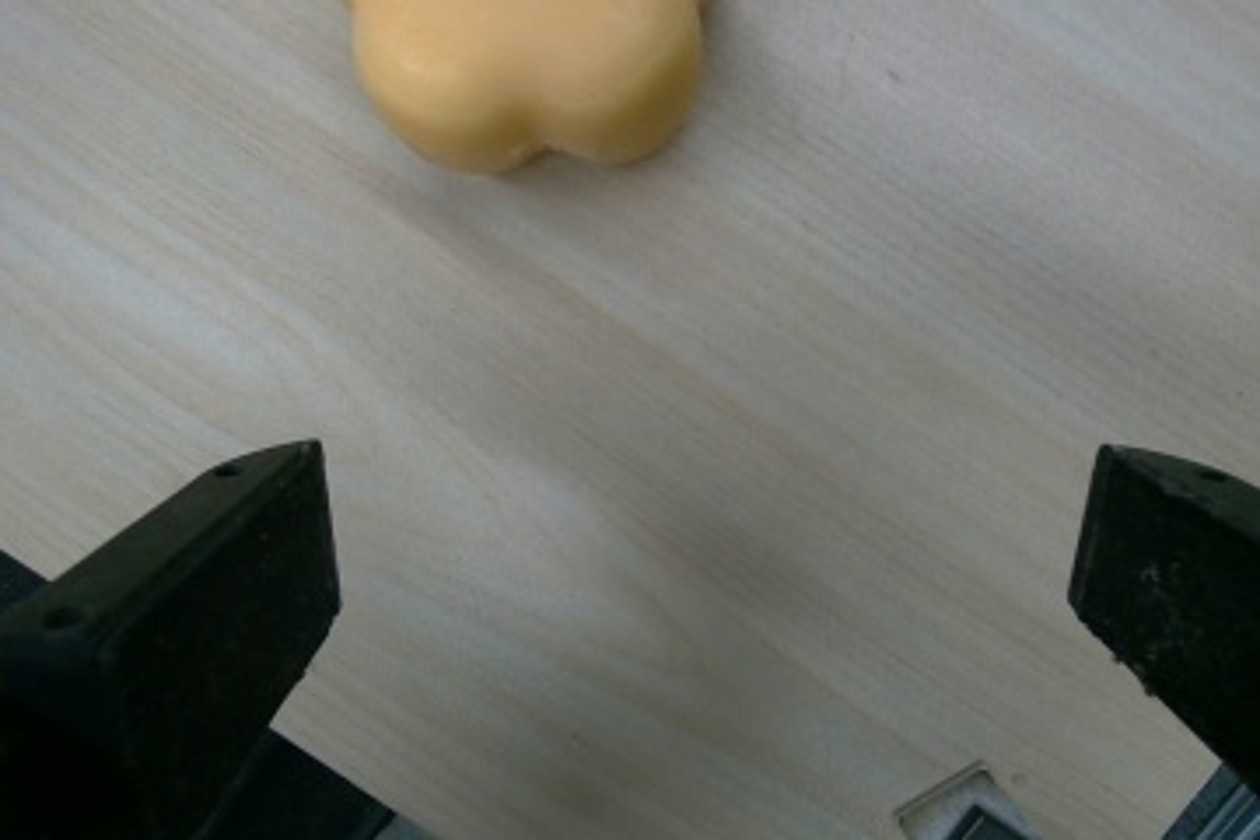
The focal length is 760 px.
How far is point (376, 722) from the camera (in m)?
0.15
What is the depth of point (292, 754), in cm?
15.5
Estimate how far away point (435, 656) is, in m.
0.15
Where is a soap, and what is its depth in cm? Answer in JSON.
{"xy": [530, 71], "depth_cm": 10.6}
